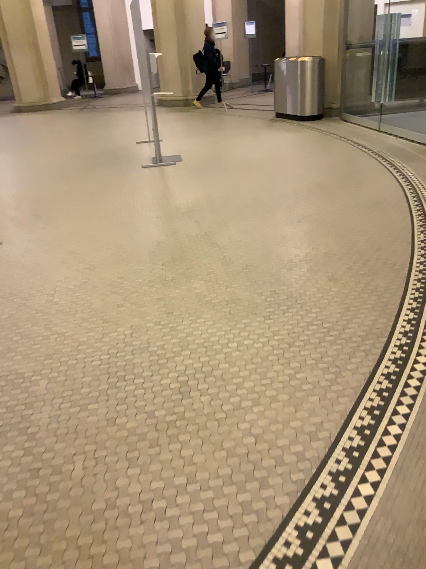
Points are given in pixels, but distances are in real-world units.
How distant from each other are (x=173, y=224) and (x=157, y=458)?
258 centimetres

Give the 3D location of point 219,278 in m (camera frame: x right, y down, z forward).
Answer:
(0.05, 0.00, 3.06)

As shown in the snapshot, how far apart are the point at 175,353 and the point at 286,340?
0.56 m

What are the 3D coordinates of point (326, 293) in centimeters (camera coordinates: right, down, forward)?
(67, 9, 276)

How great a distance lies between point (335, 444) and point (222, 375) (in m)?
0.61

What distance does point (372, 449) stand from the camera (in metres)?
1.69

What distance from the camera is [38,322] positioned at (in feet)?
8.89

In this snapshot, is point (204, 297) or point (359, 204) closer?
point (204, 297)

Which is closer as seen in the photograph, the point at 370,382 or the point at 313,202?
the point at 370,382

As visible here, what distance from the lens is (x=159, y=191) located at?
4.98 metres

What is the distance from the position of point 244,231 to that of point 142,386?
1965 mm

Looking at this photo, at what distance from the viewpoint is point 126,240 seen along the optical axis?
3.81 m

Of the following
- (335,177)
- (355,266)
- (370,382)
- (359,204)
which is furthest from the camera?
(335,177)

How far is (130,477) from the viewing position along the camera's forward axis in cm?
165

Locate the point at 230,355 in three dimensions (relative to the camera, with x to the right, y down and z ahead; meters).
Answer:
(0.09, 0.37, 2.28)

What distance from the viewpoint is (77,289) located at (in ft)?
10.0

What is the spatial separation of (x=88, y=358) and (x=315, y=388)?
1.11m

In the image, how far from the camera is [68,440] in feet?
6.02

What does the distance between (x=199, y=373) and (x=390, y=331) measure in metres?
0.98

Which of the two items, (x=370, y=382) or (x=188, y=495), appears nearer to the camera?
(x=188, y=495)

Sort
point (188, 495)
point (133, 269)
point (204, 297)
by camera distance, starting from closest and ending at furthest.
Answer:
point (188, 495), point (204, 297), point (133, 269)

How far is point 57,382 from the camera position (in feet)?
7.15

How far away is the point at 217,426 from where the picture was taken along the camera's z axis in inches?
72.9
